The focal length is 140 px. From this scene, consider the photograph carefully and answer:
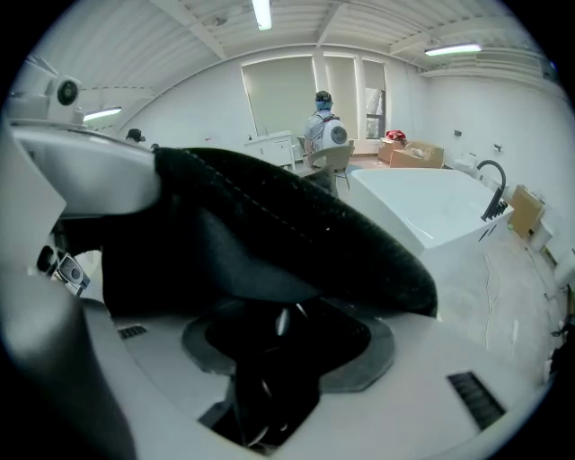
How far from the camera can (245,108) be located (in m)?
2.350

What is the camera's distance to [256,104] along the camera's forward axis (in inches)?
92.85

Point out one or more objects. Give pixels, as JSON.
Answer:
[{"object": "hair dryer", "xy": [266, 396]}]

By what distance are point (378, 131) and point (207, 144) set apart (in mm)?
4639

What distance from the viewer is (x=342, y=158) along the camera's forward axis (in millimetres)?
1281

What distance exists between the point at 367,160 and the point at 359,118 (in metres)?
1.118

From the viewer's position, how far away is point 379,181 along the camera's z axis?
71.2cm

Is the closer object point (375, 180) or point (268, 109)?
point (375, 180)

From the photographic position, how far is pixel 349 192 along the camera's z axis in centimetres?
93.0

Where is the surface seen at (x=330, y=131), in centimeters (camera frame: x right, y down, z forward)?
(42.5, -95.1, 115.3)

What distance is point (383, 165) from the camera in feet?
8.275

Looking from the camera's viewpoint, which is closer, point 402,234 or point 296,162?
point 402,234

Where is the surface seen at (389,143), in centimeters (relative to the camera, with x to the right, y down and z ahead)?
(225.5, -185.3, 228.8)

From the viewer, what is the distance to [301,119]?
2.650 metres

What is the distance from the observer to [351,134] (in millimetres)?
2900

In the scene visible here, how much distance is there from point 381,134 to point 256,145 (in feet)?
11.529

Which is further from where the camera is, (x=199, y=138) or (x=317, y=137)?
(x=199, y=138)

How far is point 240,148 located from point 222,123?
2.405ft
